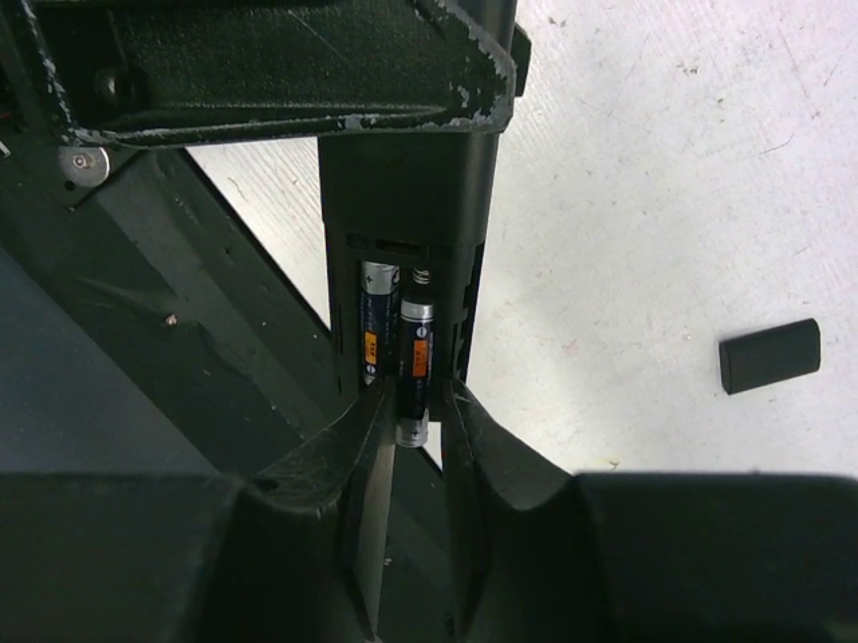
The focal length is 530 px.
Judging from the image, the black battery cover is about 6.6 centimetres long.
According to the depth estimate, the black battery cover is 34.5 centimetres from the camera.
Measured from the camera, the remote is 11.5 centimetres away.
